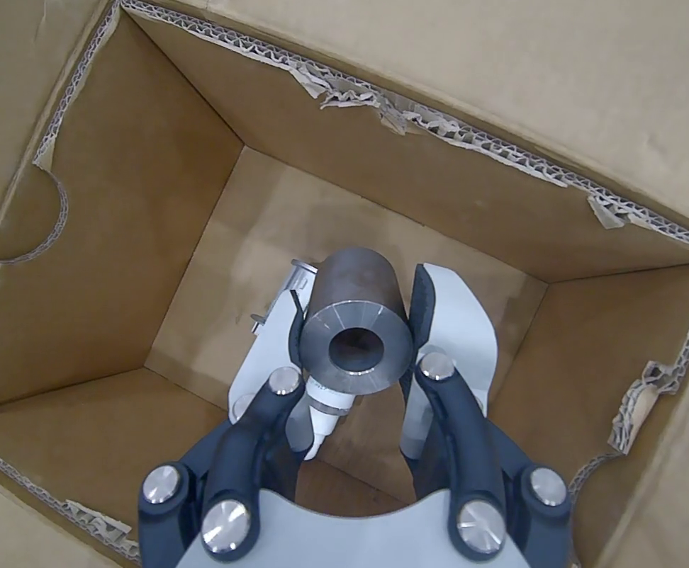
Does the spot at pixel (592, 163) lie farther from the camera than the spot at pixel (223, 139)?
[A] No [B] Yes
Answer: A
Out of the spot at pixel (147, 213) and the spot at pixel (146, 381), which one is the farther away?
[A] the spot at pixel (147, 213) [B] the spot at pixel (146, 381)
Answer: B
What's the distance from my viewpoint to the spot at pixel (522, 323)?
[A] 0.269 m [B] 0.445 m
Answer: A
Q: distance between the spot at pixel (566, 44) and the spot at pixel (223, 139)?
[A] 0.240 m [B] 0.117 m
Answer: A
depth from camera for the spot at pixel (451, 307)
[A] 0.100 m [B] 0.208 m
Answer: A
